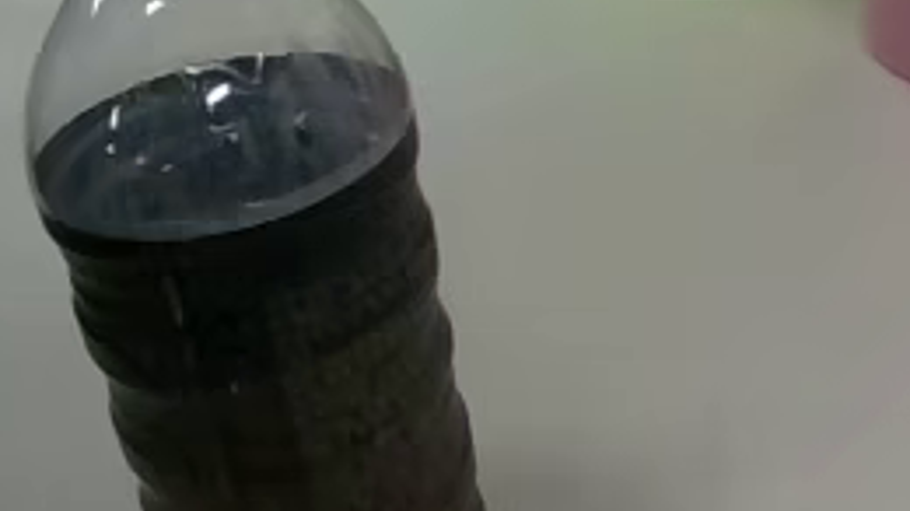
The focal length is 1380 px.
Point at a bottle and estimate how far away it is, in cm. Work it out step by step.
Location: (229, 180)
Opposite edges: (68, 263), (423, 200)
Apparent size = √((423 - 68)² + (263 - 200)²) = 361 px
Real size ≈ 6.2 cm
Distance from the camera = focal length · real size / apparent size = 1380 · 6.2 / 361 = 23.7 cm
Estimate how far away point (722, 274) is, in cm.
40.4
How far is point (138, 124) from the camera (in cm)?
21.9
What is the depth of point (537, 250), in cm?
42.5
